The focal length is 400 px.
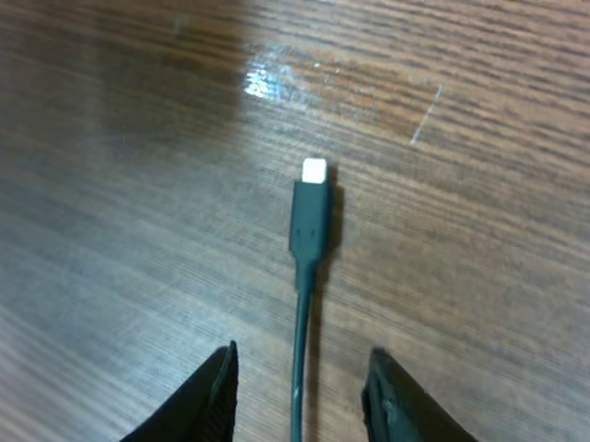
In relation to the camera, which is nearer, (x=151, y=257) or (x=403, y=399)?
(x=403, y=399)

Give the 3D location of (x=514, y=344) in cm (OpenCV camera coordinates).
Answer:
(6.2, 3.5, 11.0)

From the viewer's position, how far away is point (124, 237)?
0.496 feet

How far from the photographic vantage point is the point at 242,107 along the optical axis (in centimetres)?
13.1

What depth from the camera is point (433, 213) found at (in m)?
0.114

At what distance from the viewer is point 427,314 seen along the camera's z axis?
11.7 cm

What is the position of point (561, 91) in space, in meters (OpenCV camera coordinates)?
(0.069, -0.034, 0.101)

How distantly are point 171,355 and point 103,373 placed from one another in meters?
0.035

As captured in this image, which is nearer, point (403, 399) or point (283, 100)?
point (403, 399)

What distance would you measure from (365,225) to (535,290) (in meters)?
0.050

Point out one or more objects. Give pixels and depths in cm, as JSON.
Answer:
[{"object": "charger", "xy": [309, 227], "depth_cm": 12.1}]

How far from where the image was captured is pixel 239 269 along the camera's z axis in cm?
13.6

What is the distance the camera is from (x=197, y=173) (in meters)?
0.138

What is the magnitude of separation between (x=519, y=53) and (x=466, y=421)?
105 mm

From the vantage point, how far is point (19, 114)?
16.4 cm

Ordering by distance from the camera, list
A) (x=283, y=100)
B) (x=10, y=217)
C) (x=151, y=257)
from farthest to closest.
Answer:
(x=10, y=217) → (x=151, y=257) → (x=283, y=100)

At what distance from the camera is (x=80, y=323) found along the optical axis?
16.3 centimetres
